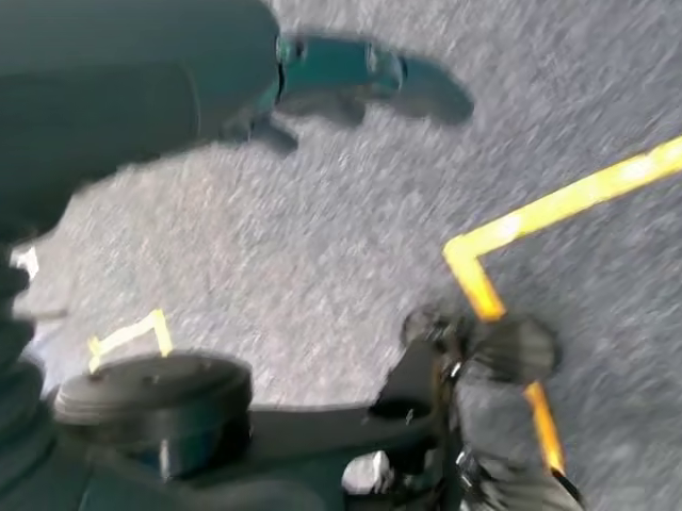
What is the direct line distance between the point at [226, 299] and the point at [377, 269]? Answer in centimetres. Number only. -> 49.0
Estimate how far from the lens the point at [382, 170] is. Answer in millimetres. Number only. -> 833
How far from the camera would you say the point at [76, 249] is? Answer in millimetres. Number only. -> 1683
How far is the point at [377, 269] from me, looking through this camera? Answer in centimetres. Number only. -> 85.1
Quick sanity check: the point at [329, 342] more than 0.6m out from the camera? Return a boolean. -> true
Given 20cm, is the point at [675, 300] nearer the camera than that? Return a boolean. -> false
